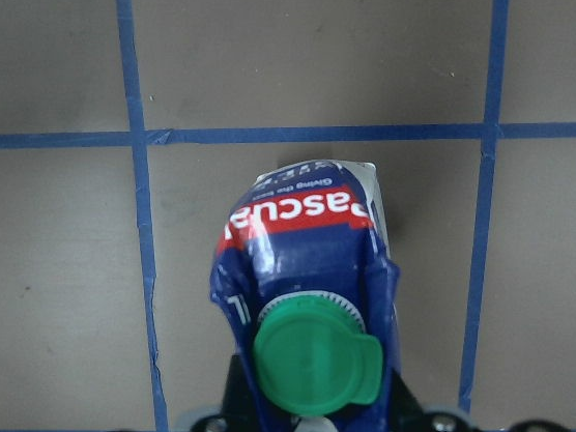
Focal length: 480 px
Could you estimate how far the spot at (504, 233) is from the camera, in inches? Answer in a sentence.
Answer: In camera coordinates, the spot at (504, 233) has a depth of 13.5 in.
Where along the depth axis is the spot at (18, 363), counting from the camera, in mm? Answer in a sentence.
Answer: The camera is separated from the spot at (18, 363) by 373 mm.
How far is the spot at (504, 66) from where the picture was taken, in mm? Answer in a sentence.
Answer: From the lens, the spot at (504, 66) is about 314 mm away.
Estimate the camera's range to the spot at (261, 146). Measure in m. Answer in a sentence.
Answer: From the lens, the spot at (261, 146) is about 0.328 m away.
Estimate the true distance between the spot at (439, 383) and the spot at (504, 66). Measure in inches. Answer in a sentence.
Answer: The spot at (504, 66) lies at a distance from the spot at (439, 383) of about 9.3 in.
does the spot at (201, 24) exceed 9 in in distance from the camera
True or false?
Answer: True
